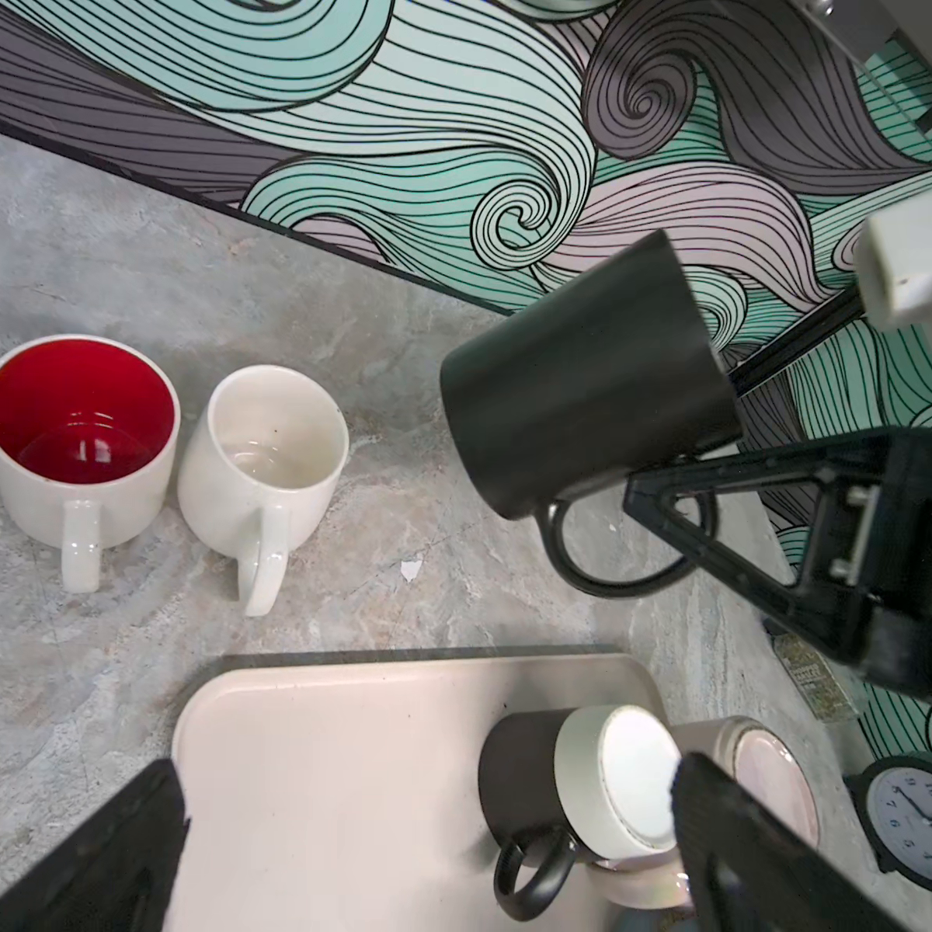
<question>If this shot were printed on clear film and looked at from the back, would the red-lined mug located at 76,402 appear on the right or left of the black mug located at 589,393?
A) left
B) right</question>
<answer>B)</answer>
<question>Which half of the photo should I crop off to keep the part of the tray located at 325,762, left or right?
A) left
B) right</question>
<answer>B)</answer>
<question>Which statement about distance from the camera is true: the red-lined mug located at 76,402 is nearer or the black mug located at 589,393 is nearer?
A) the black mug is nearer
B) the red-lined mug is nearer</question>
<answer>A)</answer>
<question>Where should a robot be, right or left of the red-lined mug located at 76,402, to pull it away from the side edge of the picture it's nearest?
A) right
B) left</question>
<answer>A)</answer>
